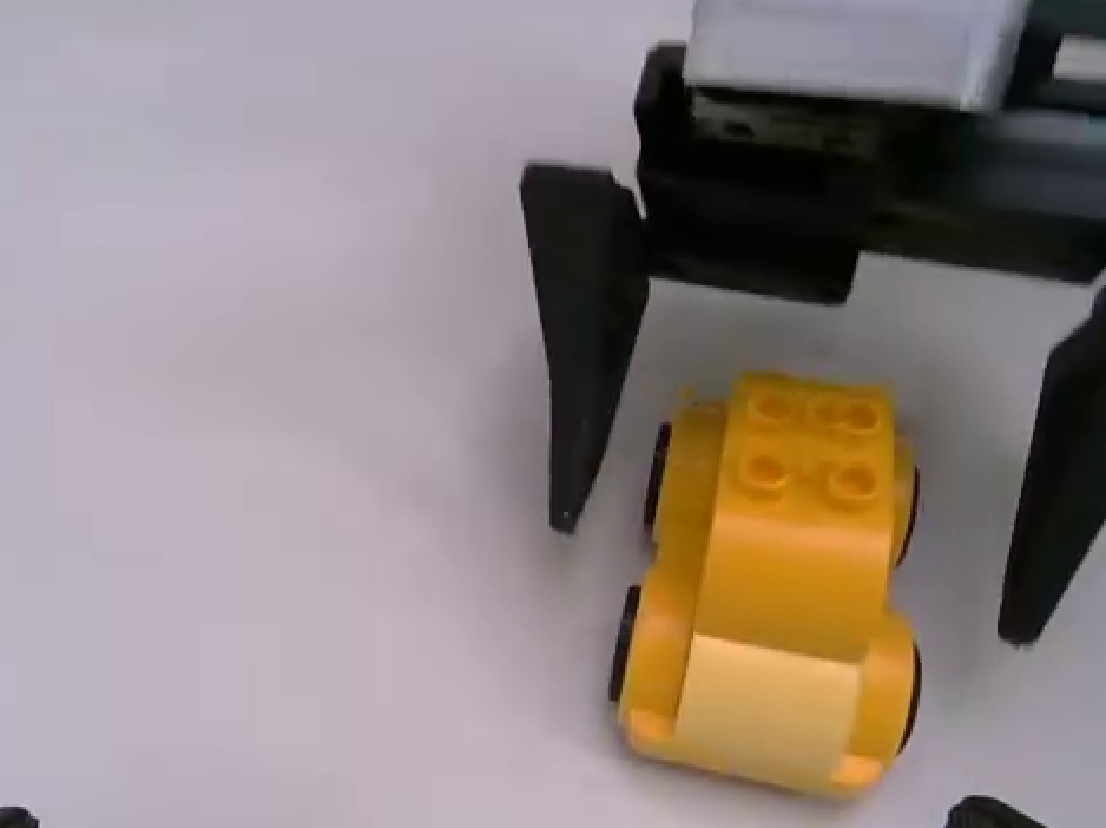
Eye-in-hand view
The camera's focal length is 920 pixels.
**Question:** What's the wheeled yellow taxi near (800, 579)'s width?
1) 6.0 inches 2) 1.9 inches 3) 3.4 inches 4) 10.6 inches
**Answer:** 2) 1.9 inches

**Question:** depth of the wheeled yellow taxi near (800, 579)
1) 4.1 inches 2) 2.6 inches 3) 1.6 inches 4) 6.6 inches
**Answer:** 4) 6.6 inches

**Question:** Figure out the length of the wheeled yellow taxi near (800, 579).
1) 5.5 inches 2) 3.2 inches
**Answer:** 2) 3.2 inches

